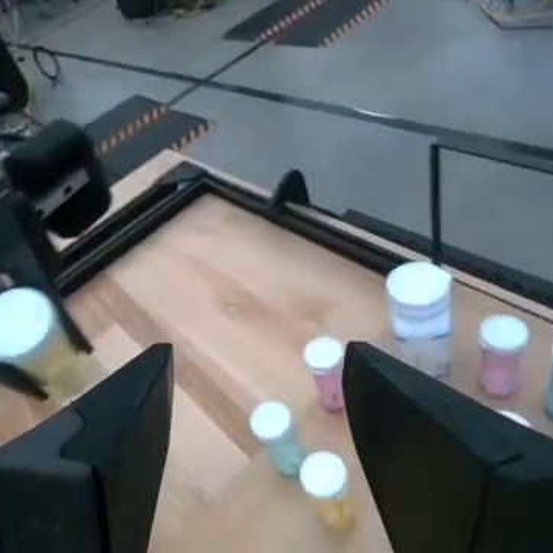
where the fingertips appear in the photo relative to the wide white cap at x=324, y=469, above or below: above
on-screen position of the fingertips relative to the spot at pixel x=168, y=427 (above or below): above
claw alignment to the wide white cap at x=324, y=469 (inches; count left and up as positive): [-2.1, -5.8]
